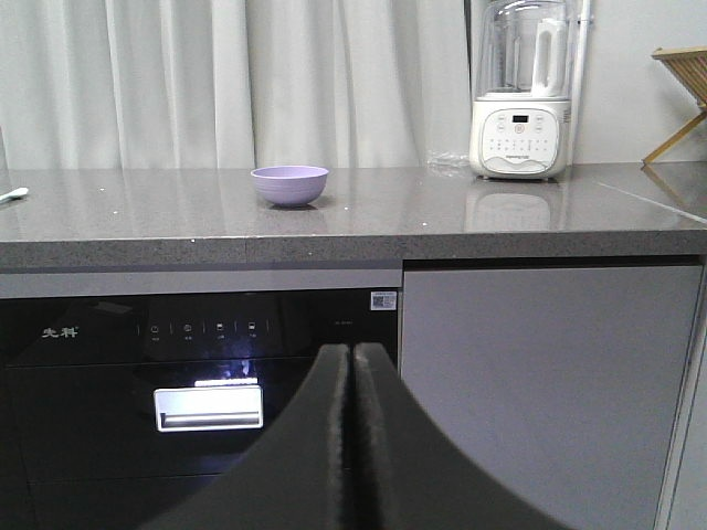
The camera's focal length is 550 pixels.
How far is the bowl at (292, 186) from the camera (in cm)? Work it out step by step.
Physical size ≈ 11.7 cm
Endpoints: (254, 186), (324, 186)
Apparent size = 324 − 254 = 70 px
Depth = focal length × physical size ÷ apparent size = 550 × 11.7 ÷ 70 = 91.9 cm
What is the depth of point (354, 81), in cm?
135.5
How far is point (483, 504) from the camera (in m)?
0.064
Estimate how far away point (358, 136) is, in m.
1.387
